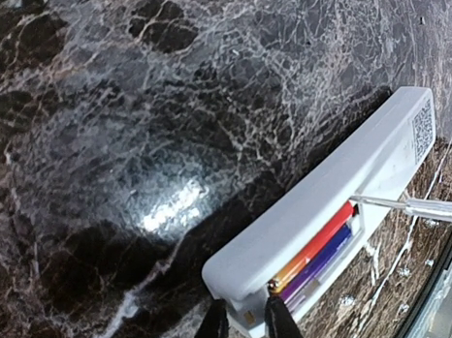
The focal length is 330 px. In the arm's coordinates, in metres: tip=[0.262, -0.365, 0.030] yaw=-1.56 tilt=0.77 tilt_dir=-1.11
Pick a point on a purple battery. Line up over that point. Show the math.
Purple battery: pixel (339, 239)
Where the gripper would land: (216, 290)
Error right in the image ≈ 0.040 m
Error up in the image ≈ 0.014 m
Image right, in the arm's axes = (cos(yaw), sin(yaw)) = (cos(-1.56), sin(-1.56)) = (0.011, -1.000)
Image up, in the arm's axes = (-sin(yaw), cos(yaw)) = (1.000, 0.011)
Move = error right * image right + error up * image up = 0.040 * (0.011, -1.000) + 0.014 * (1.000, 0.011) = (0.014, -0.040) m
Goal = tip + move = (0.262, -0.365) + (0.014, -0.040) = (0.276, -0.405) m
Distance to move = sqrt(0.014^2 + (-0.040)^2) = 0.042 m
Lined up already (within 0.02 m)? 0.042 >= 0.02, so no
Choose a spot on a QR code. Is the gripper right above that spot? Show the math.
QR code: pixel (424, 119)
Where the gripper would land: (216, 290)
Error right in the image ≈ 0.114 m
Error up in the image ≈ 0.053 m
Image right, in the arm's axes = (cos(yaw), sin(yaw)) = (cos(-1.56), sin(-1.56)) = (0.011, -1.000)
Image up, in the arm's axes = (-sin(yaw), cos(yaw)) = (1.000, 0.011)
Move = error right * image right + error up * image up = 0.114 * (0.011, -1.000) + 0.053 * (1.000, 0.011) = (0.054, -0.113) m
Goal = tip + move = (0.262, -0.365) + (0.054, -0.113) = (0.316, -0.478) m
Distance to move = sqrt(0.054^2 + (-0.113)^2) = 0.125 m
Lined up (within 0.02 m)? 0.125 >= 0.02, so no
